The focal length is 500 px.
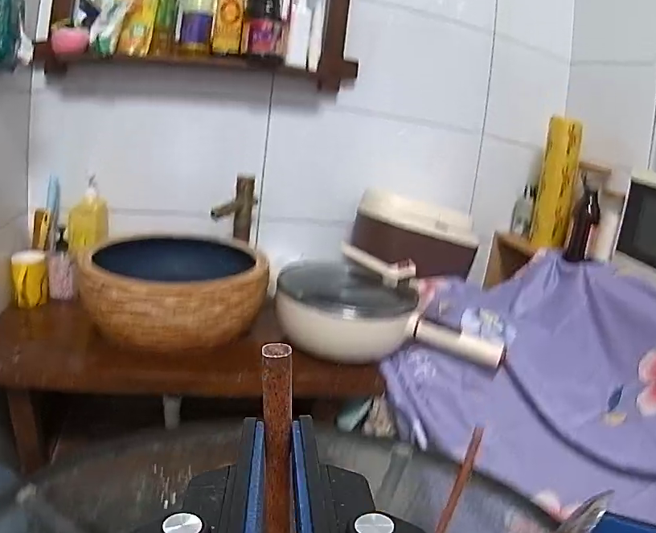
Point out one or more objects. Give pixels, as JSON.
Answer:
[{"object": "upright chopstick", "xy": [279, 519]}]

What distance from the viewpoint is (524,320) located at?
41.17 inches

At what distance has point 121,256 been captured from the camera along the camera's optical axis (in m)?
1.003

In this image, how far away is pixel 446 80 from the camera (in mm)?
1249

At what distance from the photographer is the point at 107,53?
3.068 feet

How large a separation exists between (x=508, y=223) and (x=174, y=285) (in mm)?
1035

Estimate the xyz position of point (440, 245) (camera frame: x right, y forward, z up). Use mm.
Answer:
(257, 1102, 49)

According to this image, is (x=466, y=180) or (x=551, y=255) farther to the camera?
(x=466, y=180)

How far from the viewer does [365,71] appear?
119.0 cm

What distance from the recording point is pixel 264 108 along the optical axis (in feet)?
3.790

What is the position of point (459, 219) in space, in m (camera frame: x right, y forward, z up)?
(0.319, 1.167, 0.115)

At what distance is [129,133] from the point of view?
3.568 feet

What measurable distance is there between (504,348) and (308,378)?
367 millimetres

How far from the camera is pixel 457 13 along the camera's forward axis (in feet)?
3.930

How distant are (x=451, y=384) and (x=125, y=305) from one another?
61.4 centimetres

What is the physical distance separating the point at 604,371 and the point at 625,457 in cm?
20.9

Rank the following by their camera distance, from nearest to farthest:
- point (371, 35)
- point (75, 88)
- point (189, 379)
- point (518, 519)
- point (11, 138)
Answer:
point (518, 519) → point (189, 379) → point (11, 138) → point (75, 88) → point (371, 35)

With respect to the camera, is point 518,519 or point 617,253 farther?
point 617,253
